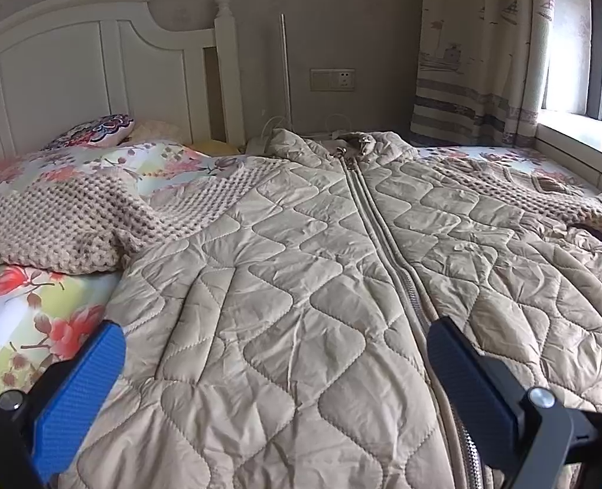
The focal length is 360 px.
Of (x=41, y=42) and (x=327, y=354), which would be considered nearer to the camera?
(x=327, y=354)

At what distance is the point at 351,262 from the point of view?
1.112 ft

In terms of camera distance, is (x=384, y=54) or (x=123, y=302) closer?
(x=123, y=302)

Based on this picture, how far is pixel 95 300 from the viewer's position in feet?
1.055

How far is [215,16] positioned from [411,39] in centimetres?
74.3

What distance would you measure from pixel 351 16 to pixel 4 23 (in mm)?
1441

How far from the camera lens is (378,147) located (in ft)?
1.927

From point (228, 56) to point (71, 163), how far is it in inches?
32.38

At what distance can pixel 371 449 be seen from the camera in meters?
0.182

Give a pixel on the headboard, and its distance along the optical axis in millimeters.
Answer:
[89,68], 1103 millimeters

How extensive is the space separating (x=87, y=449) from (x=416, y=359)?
0.218 m

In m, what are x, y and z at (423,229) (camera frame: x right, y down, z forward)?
(0.136, -0.015, 0.391)

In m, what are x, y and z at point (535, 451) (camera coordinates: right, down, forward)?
(0.046, 0.041, 0.052)

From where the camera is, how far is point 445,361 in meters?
0.102

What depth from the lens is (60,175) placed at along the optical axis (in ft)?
1.579

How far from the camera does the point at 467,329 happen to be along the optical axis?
255mm

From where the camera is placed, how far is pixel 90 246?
0.344 meters

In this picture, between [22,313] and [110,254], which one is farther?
[110,254]
